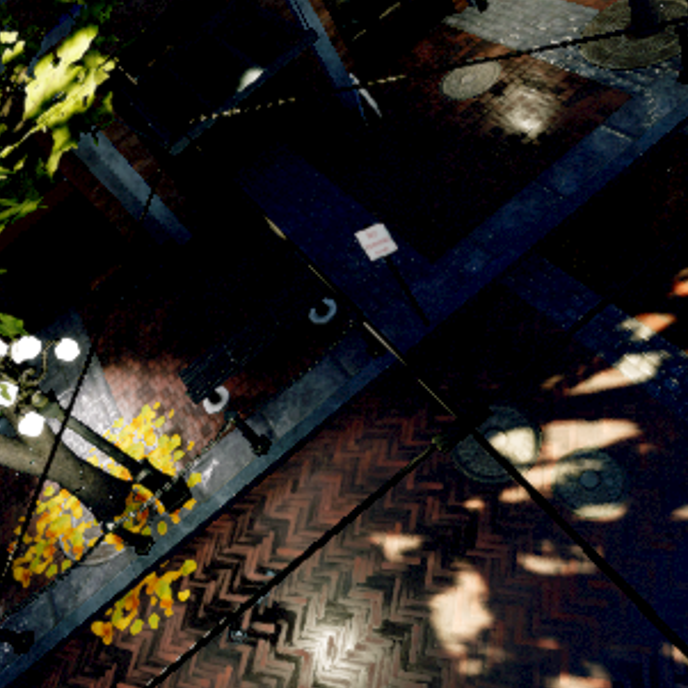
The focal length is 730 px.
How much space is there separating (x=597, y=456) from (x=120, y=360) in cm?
765

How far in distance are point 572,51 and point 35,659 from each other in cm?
1165

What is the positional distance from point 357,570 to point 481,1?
32.9 feet

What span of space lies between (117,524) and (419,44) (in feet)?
32.5

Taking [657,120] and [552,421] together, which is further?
[657,120]

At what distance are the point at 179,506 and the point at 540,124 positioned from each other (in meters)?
7.54

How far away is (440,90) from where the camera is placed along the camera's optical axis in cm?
1233

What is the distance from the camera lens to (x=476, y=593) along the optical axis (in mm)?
7797

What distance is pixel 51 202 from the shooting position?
10080 mm

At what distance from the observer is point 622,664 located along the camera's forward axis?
6956 mm

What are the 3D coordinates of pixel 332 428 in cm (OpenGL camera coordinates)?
(-19, -105, -966)

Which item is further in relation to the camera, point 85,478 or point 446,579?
point 85,478

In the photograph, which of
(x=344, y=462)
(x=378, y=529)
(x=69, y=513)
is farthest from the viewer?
(x=69, y=513)

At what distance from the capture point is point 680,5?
11.0 m

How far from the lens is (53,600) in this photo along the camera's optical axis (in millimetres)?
9863

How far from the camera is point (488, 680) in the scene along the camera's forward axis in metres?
7.33

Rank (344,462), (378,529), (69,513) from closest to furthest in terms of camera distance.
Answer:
(378,529) → (344,462) → (69,513)

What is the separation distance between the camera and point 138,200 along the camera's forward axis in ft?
41.6

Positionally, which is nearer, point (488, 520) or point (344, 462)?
point (488, 520)

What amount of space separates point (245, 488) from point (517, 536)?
3479mm

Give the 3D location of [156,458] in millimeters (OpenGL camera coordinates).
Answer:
(-2723, -1590, -10457)

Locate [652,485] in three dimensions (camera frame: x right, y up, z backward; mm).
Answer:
(3018, -1360, -7654)

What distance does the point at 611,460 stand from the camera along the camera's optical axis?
794cm
